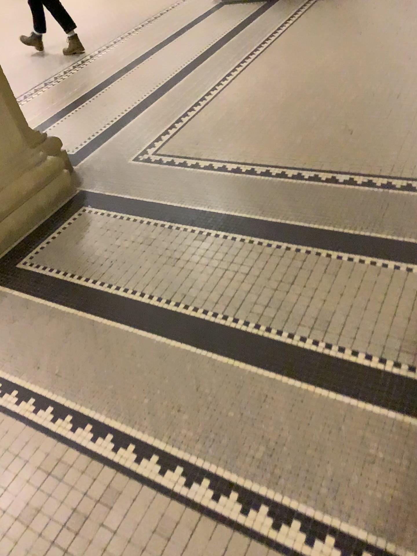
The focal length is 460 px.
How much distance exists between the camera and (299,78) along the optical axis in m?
3.11

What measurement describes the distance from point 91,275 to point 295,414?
3.38ft

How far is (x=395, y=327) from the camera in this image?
4.75ft

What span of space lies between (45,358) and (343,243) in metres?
1.18

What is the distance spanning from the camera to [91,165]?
8.82 feet

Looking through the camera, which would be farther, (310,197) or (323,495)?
(310,197)

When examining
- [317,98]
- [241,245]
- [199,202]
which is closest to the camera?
[241,245]

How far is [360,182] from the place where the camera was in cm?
206

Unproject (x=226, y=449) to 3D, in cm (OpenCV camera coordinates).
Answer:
(5, 48, 124)

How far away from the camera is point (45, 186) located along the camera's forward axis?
228 cm

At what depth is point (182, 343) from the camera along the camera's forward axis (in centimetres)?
156

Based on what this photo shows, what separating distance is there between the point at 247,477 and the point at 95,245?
1251 millimetres

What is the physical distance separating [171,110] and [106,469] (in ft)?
8.03

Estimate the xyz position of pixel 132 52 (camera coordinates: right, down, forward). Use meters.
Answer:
(-0.71, -2.07, 4.34)

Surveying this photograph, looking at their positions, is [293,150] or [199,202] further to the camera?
[293,150]

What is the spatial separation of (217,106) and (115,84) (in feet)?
3.97

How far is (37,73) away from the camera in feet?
13.9

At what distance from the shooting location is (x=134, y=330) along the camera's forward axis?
164cm

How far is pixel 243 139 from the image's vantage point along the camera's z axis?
258cm

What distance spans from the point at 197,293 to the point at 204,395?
448 mm

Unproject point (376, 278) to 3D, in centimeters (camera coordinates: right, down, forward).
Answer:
(59, 2, 161)

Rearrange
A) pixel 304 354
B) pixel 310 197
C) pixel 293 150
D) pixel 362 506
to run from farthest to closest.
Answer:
pixel 293 150
pixel 310 197
pixel 304 354
pixel 362 506
